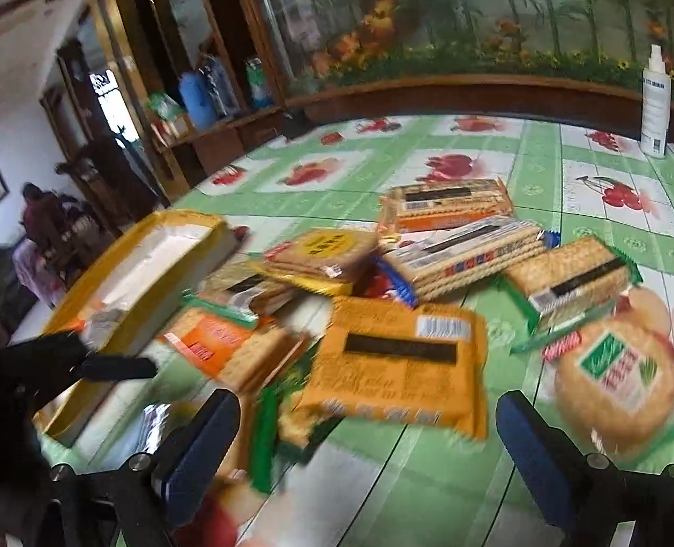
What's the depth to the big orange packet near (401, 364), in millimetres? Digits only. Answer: 163
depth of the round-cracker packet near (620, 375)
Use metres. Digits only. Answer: 0.115
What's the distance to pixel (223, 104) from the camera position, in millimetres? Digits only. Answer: 1616
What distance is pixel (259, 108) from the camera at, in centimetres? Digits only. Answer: 153.2
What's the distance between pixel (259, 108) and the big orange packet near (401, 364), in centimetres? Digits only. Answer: 170.3
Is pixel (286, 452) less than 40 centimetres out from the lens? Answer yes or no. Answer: Yes
